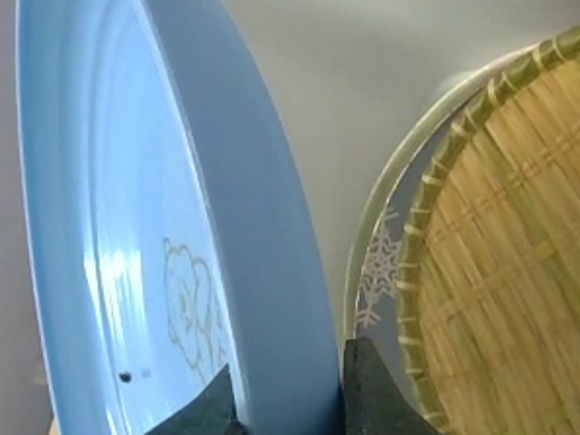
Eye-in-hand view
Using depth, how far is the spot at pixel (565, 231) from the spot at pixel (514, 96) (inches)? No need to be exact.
I'd say 2 in.
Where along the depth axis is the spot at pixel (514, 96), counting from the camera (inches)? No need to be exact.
11 in or so.
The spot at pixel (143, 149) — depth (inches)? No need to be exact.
That's 9 in.
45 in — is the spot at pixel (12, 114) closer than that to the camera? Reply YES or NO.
YES.
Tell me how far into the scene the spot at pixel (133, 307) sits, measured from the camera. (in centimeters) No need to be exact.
It's 24 cm away.
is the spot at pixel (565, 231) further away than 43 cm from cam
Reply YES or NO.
NO.
